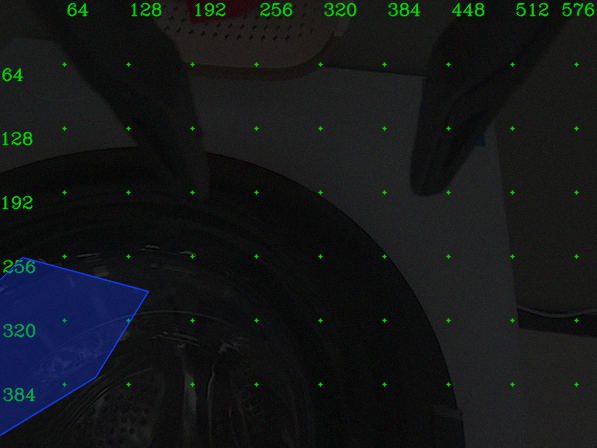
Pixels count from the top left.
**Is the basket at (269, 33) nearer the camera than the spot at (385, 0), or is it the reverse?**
basket at (269, 33)

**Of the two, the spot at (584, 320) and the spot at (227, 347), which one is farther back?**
spot at (584, 320)

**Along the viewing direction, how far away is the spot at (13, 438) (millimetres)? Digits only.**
422

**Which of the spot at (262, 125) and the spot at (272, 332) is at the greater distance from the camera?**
spot at (262, 125)

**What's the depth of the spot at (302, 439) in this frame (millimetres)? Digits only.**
414

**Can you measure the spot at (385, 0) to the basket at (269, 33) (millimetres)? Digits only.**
173

